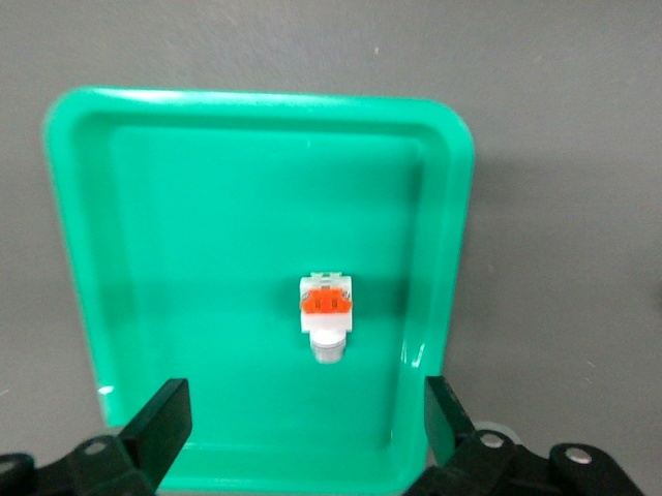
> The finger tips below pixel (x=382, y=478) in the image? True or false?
False.
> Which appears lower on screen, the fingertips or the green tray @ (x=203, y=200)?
The fingertips.
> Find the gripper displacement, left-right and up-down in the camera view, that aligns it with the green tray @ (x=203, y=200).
8.2 centimeters to the left and 8.8 centimeters up.
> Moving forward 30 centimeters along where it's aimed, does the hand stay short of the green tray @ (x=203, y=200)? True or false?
False.
